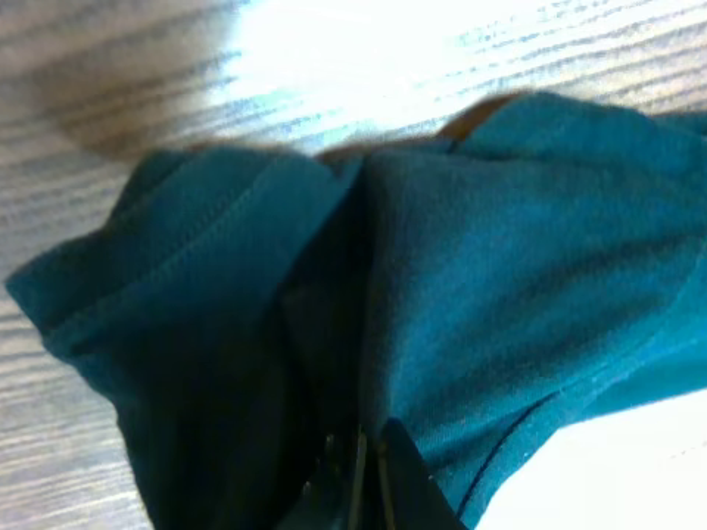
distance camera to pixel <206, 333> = 14.2cm
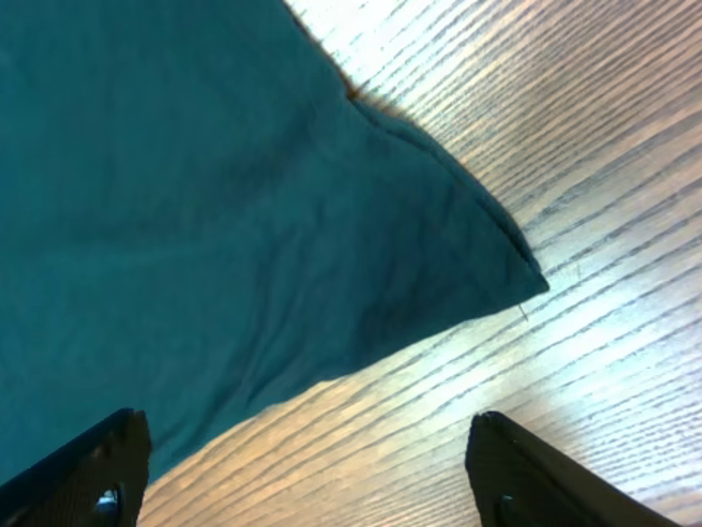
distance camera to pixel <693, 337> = 20.6cm
